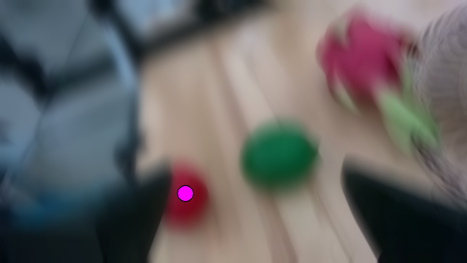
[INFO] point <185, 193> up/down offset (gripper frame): 3.6 inches down
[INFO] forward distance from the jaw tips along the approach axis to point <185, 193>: 4.5 inches
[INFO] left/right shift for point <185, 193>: 2.5 inches left
